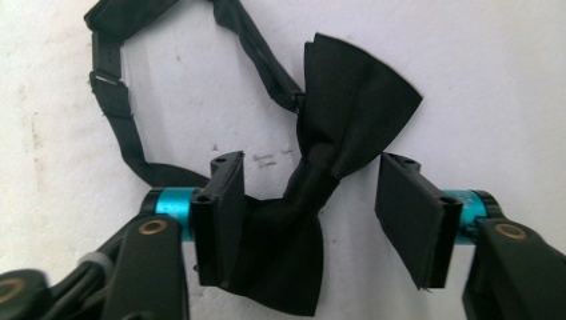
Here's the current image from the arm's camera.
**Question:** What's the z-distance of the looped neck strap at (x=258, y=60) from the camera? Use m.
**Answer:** 0.112

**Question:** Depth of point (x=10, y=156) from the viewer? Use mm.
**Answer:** 129

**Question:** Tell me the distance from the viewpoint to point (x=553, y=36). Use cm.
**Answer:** 11.4

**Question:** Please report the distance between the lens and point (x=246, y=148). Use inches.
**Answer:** 4.7

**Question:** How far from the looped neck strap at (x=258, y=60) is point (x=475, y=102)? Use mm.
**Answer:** 87

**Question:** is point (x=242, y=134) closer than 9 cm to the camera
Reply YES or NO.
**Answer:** NO

